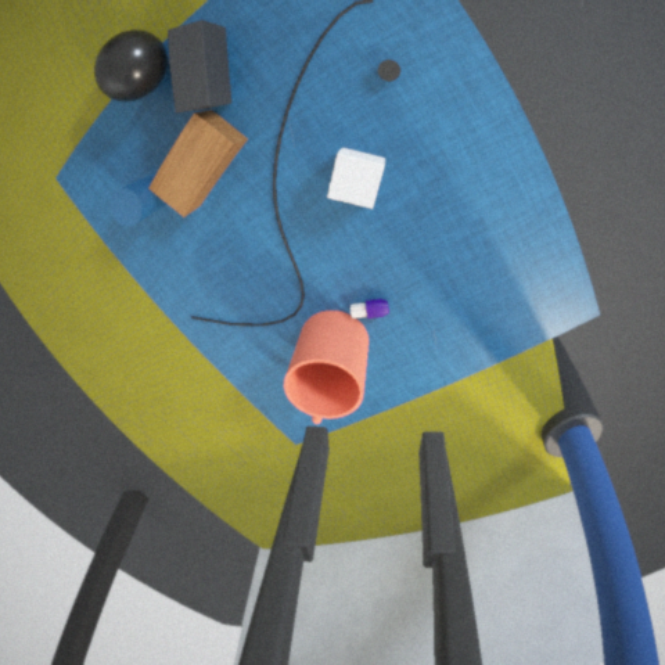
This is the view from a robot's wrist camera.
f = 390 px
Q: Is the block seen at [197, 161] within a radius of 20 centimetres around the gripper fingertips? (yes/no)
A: no
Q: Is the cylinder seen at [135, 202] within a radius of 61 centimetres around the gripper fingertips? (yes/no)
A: yes
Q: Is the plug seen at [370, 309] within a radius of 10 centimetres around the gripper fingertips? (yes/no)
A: no
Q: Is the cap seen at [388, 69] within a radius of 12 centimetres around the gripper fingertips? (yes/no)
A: no
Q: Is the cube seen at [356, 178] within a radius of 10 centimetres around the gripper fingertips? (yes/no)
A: no
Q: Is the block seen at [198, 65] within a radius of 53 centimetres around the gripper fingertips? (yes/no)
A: yes
